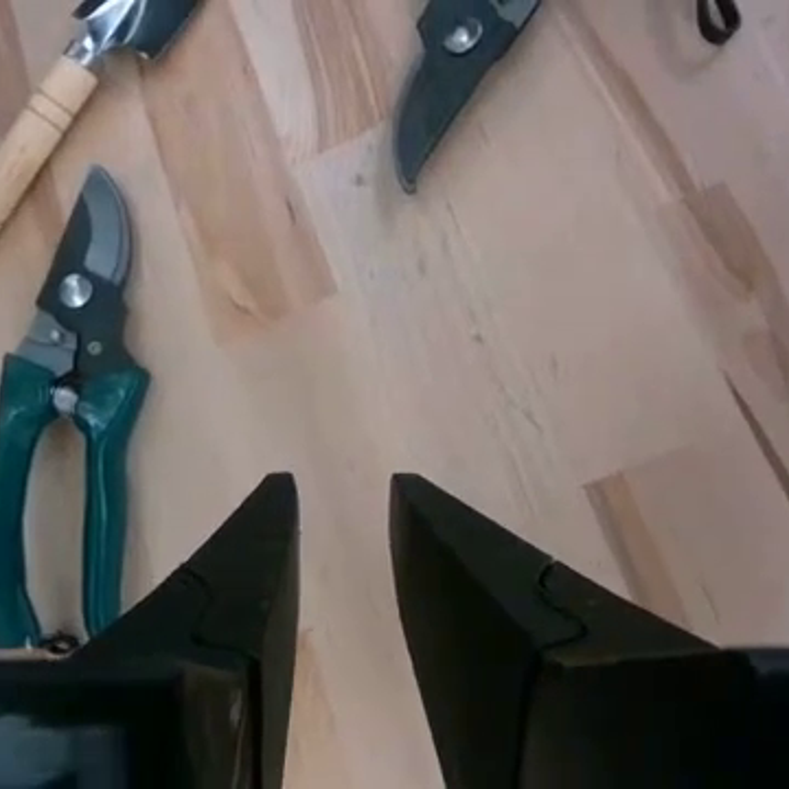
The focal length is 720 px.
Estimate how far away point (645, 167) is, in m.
0.201
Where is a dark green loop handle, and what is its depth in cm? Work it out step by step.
Location: (110, 397)
Edge pixels: (83, 615), (114, 374)
Apparent size = √((114 − 83)² + (615 − 374)²) = 243 px
Actual size ≈ 7.7 cm
Depth = focal length × actual size / apparent size = 720 × 7.7 / 243 = 22.8 cm
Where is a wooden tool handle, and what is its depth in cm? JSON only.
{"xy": [66, 86], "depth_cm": 26.2}
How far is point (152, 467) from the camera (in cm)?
23.6
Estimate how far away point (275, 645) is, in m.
0.072
